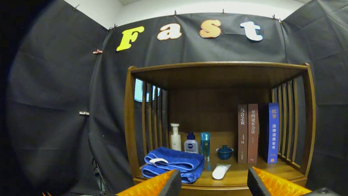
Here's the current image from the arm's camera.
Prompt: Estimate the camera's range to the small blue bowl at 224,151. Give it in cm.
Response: 50.7 cm

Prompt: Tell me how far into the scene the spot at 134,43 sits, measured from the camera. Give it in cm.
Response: 132.2 cm

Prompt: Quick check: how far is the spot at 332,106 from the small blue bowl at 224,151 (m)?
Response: 0.752 m

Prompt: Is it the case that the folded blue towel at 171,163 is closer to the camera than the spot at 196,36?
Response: yes

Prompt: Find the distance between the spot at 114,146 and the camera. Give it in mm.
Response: 1180 mm

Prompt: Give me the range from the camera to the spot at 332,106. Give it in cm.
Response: 43.5 cm

